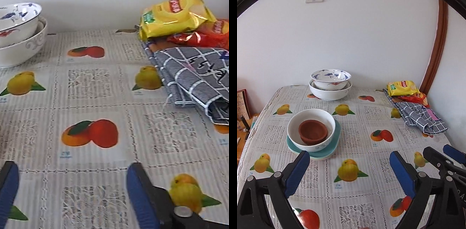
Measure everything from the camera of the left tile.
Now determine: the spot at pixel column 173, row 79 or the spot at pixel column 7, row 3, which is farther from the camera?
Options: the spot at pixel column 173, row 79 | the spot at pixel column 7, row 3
the spot at pixel column 7, row 3

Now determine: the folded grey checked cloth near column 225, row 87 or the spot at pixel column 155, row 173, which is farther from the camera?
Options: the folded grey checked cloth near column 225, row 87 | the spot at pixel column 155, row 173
the folded grey checked cloth near column 225, row 87

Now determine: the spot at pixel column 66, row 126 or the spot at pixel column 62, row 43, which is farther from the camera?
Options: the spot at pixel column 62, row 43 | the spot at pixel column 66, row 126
the spot at pixel column 62, row 43

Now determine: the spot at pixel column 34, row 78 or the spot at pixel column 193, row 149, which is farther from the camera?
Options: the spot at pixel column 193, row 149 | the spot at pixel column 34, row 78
the spot at pixel column 34, row 78

